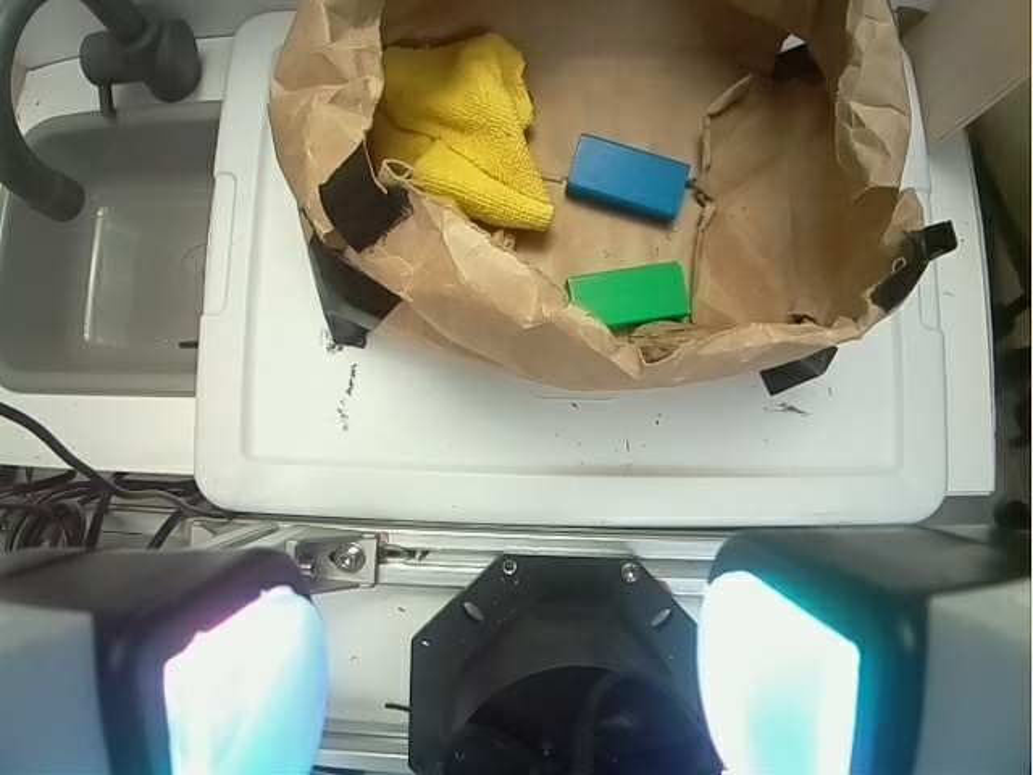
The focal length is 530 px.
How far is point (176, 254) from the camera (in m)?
0.33
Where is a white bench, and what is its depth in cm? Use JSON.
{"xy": [565, 452], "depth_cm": 28.2}
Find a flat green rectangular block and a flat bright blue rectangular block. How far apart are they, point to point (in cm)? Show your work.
Flat green rectangular block: at (628, 294), depth ≈ 27.4 cm
Flat bright blue rectangular block: at (628, 175), depth ≈ 27.6 cm
Gap in the image plane ≈ 6.3 cm
Depth gap = 27.6 − 27.4 = 0.2 cm
Distance = √(gap in the image plane² + depth gap²) = √(6.3² + 0.2²) = 6.3 cm
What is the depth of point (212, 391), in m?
0.29
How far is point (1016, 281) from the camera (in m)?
0.29
